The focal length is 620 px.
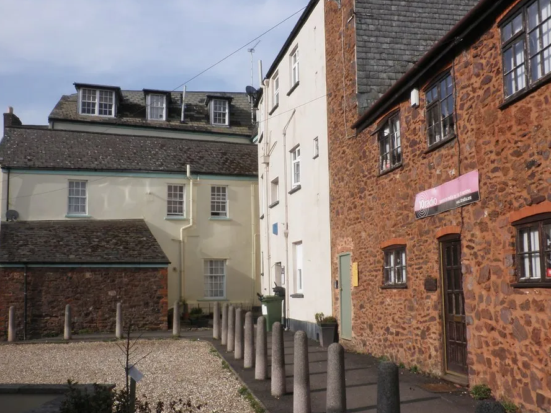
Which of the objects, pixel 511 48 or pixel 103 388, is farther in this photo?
pixel 511 48

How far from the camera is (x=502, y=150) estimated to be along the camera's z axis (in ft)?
25.8

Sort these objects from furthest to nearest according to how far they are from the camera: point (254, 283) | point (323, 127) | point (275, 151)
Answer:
point (254, 283)
point (275, 151)
point (323, 127)

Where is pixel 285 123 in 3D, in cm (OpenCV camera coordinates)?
(33, -269, 2012)

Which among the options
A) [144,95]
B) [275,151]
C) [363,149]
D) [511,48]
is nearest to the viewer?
[511,48]

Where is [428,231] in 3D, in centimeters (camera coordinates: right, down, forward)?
(252, 41, 1022)

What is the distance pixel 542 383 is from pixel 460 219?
2.83m

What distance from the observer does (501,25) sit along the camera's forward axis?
8054 mm

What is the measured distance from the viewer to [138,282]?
21.1 m

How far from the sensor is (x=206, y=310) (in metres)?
25.1

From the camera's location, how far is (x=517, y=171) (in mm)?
7493

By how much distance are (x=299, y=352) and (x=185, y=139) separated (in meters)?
22.2

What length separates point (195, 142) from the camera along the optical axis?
2853cm

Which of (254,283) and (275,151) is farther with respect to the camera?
(254,283)

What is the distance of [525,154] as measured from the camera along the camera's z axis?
7.34m

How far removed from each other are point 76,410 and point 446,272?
653 cm

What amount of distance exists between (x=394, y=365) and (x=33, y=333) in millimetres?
17523

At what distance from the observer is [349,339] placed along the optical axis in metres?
14.0

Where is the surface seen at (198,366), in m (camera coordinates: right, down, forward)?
(-1.58, 3.30, 12.70)

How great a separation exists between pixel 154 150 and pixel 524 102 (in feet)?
69.6

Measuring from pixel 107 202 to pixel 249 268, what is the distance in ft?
21.2

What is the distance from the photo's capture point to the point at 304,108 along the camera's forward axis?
18.0 meters

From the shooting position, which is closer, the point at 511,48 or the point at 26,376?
the point at 511,48
